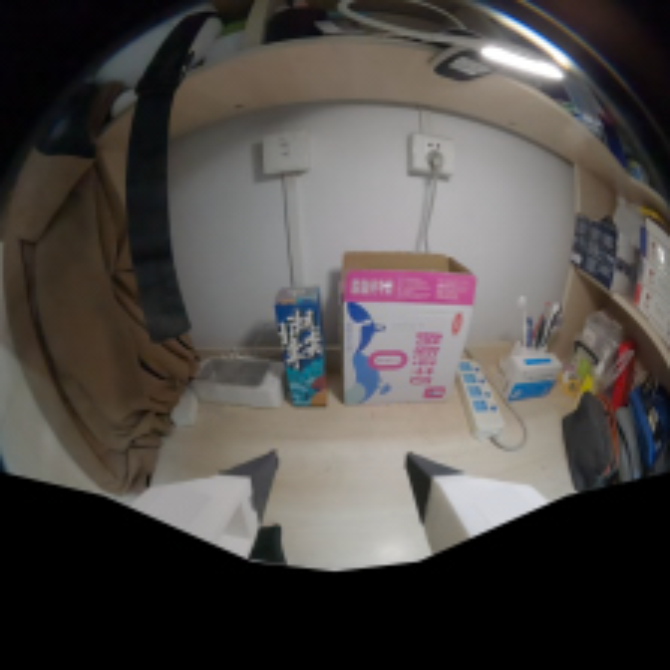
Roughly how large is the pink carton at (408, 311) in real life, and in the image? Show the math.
True size: about 28.2 cm
Edges: (408, 255), (408, 399)
Apparent size = 399 - 255 = 144 px
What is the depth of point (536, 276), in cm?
53.7
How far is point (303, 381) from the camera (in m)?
0.480
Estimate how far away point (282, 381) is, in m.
0.565
